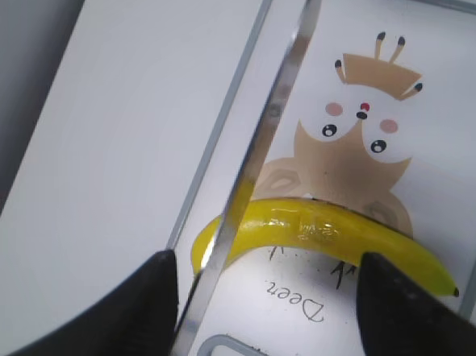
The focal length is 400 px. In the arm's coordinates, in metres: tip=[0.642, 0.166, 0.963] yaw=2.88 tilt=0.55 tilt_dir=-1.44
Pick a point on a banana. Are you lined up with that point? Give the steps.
Banana: pixel (322, 233)
Spot straight below the gripper: (319, 256)
Error right in the image ≈ 0.005 m
Error up in the image ≈ 0.018 m
Image right, in the arm's axes = (cos(yaw), sin(yaw)) = (cos(2.88), sin(2.88)) = (-0.966, 0.259)
Image up, in the arm's axes = (-sin(yaw), cos(yaw)) = (-0.259, -0.966)
Move = error right · image right + error up · image up = 0.005 · (-0.966, 0.259) + 0.018 · (-0.259, -0.966) = (-0.009, -0.016) m
Goal = tip + move = (0.642, 0.166) + (-0.009, -0.016) = (0.633, 0.150) m
Distance to move = √((-0.009)² + (-0.016)²) = 0.018 m
Lined up (within 0.02 m)? 0.018 < 0.02, so yes
